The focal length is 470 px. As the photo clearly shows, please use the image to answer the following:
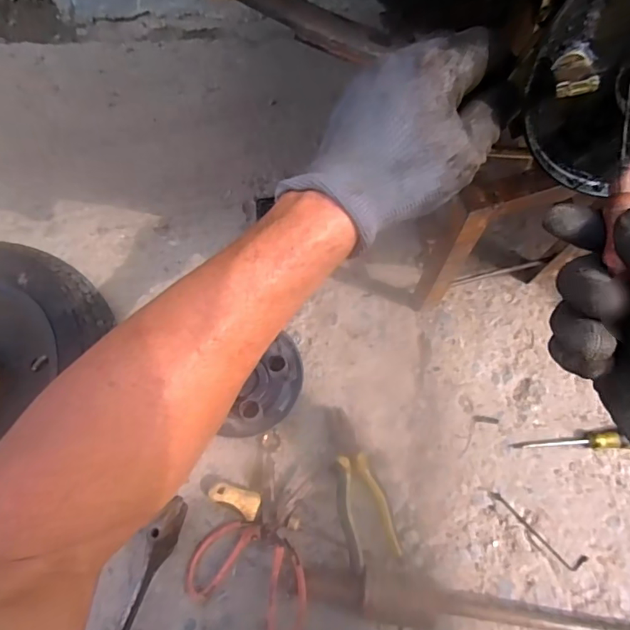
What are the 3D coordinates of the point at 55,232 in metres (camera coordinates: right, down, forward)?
(-0.426, -0.137, 0.766)

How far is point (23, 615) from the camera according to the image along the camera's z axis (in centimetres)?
19.6

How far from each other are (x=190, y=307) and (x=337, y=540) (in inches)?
17.77

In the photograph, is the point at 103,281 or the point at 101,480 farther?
the point at 103,281

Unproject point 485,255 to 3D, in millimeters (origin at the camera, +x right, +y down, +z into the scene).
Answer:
(257, -91, 712)

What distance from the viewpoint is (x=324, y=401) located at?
0.65 metres

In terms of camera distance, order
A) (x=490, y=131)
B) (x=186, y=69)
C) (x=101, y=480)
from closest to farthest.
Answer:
(x=101, y=480), (x=490, y=131), (x=186, y=69)

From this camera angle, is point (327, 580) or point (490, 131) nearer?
point (490, 131)

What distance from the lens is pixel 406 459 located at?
62.1cm

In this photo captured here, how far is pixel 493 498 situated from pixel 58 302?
0.61m

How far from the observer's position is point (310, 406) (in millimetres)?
649

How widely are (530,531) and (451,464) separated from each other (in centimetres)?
11.9

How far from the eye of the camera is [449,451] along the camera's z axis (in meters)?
0.61

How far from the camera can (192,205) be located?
763 mm

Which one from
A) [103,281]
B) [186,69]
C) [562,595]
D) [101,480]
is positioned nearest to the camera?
[101,480]

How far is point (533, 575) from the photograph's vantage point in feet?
1.88

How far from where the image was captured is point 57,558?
21.3cm

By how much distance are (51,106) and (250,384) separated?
65.7cm

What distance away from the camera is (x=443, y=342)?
666 millimetres

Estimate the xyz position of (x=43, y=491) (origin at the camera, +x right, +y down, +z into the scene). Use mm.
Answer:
(-119, 77, 208)

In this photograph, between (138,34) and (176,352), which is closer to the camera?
(176,352)

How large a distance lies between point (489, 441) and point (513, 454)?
3.3 cm

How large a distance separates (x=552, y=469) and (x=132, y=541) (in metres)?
0.54
